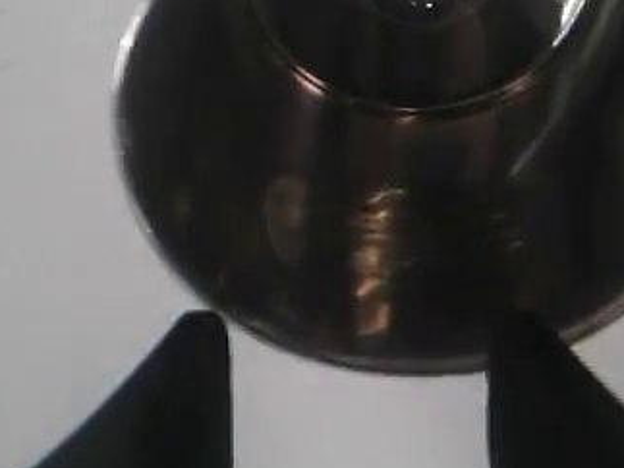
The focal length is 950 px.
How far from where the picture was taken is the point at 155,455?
8.7cm

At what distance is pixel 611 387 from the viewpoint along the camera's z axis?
0.824 ft

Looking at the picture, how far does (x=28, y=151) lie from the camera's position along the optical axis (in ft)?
0.76

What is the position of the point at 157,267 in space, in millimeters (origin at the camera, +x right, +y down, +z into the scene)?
(-39, 8, 247)

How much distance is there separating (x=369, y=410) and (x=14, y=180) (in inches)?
4.36

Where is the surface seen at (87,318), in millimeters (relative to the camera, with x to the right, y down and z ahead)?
(-59, 22, 259)

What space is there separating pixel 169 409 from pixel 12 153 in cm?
15.5

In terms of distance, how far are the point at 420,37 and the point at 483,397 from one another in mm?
109

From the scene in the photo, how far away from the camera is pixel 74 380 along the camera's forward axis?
271mm

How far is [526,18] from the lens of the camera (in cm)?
18.5

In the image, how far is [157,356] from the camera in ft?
0.34

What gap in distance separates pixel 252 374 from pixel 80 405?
5.0cm

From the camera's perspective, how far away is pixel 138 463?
85mm

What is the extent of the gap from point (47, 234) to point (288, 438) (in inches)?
3.40

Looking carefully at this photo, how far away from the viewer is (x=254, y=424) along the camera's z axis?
0.889 feet

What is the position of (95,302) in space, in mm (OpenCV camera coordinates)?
(-57, 18, 256)

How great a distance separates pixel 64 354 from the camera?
267mm
